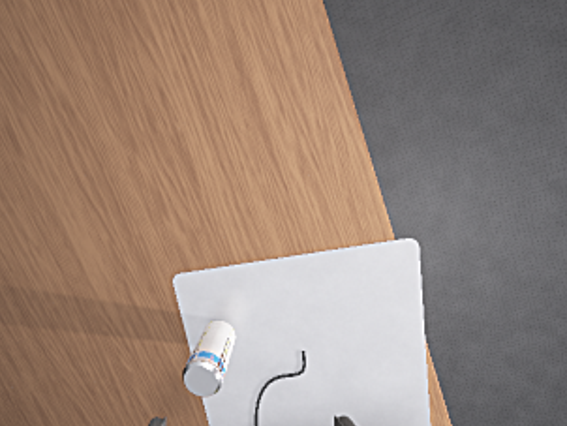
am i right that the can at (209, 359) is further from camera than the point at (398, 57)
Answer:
no
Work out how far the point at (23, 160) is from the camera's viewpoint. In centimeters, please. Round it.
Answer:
approximately 50 cm
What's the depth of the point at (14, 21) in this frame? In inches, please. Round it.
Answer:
approximately 19 in
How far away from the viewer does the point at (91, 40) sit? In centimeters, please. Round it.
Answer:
approximately 49 cm
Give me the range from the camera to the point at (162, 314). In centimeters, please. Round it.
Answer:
approximately 53 cm
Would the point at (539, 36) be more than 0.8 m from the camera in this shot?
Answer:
yes
